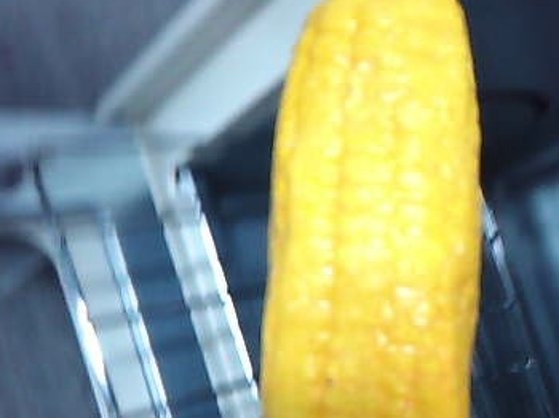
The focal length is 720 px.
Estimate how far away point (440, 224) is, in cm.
10.4
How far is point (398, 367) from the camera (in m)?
0.100
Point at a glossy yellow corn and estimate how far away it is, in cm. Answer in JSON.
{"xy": [374, 217], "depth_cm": 10.2}
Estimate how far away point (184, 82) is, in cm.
20.4
